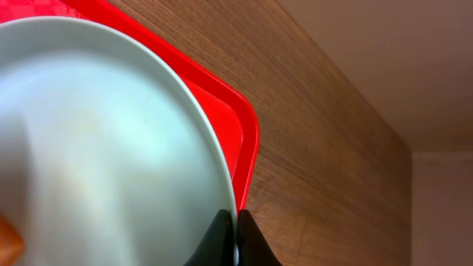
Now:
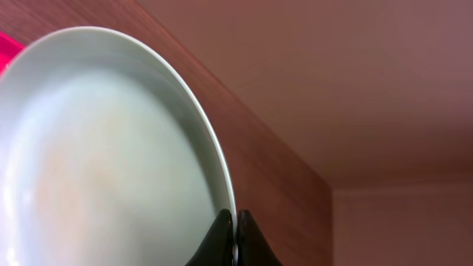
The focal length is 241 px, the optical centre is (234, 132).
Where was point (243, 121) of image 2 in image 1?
[319, 69]
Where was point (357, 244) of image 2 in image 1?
[444, 215]
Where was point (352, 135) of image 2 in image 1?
[470, 83]
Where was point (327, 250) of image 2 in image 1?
[405, 220]
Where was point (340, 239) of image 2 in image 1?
[420, 208]
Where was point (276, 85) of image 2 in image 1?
[373, 15]
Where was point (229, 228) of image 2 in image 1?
on the gripper
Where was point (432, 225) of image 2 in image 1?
out of view
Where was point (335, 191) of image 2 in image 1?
[414, 153]
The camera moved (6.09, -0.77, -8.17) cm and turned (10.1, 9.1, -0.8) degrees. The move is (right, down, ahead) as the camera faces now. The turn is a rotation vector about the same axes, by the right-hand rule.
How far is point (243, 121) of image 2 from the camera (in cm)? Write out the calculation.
In image 1: (319, 69)
Lens distortion: small
Without the rotation = (319, 69) rotated by (-10.1, -9.1, 0.8) degrees = (277, 115)
Disparity in x = 277 - 243 = 34 px
Pixels from centre = 277 - 234 = 43 px
Depth = (focal length * move right - pixels from centre * move ahead) / disparity = (241 * 6.09 - 43 * (-8.17)) / 34 = (1467.69 - (-351.31)) / 34 = 1819 / 34 = 53.5 cm
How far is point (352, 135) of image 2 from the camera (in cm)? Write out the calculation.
In image 1: (470, 83)
Lens distortion: small
Without the rotation = (470, 83) rotated by (-10.1, -9.1, 0.8) degrees = (402, 132)
Disparity in x = 402 - 352 = 50 px
Pixels from centre = 402 - 234 = 168 px
Depth = (focal length * move right - pixels from centre * move ahead) / disparity = (241 * 6.09 - 168 * (-8.17)) / 50 = (1467.69 - (-1372.56)) / 50 = 2840.25 / 50 = 56.8 cm
